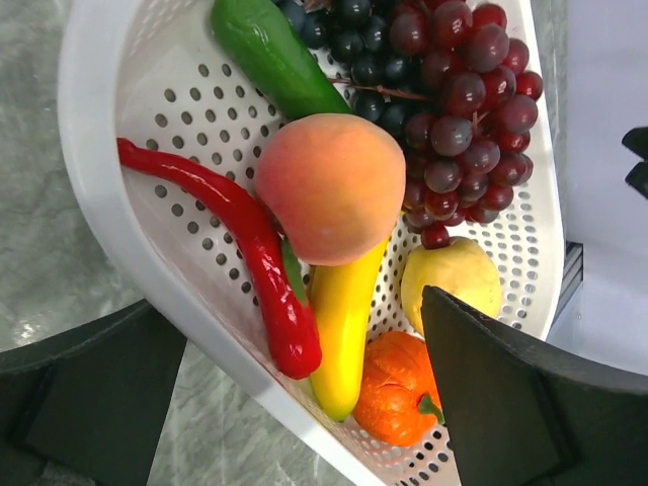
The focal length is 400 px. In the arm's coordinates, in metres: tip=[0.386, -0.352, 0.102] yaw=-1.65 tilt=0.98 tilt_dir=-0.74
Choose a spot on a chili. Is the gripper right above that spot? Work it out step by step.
Chili: at (252, 264)
Where the gripper would land: (219, 263)
Offset right in the picture ~ 0.008 m
Offset up in the picture ~ 0.001 m
Picture right, in the arm's axes = (cos(yaw), sin(yaw)) = (cos(-1.65), sin(-1.65)) = (-0.079, -0.997)
Picture up, in the arm's axes = (-sin(yaw), cos(yaw)) = (0.997, -0.079)
Move = offset right * picture right + offset up * picture up = 0.008 * (-0.079, -0.997) + 0.001 * (0.997, -0.079) = (0.000, -0.008) m
New position = tip + move = (0.386, -0.352) + (0.000, -0.008) = (0.386, -0.360) m
Length of the move = sqrt(0.000**2 + (-0.008)**2) = 0.008 m
Lined up (within 0.02 m)? 0.008 < 0.02, so yes
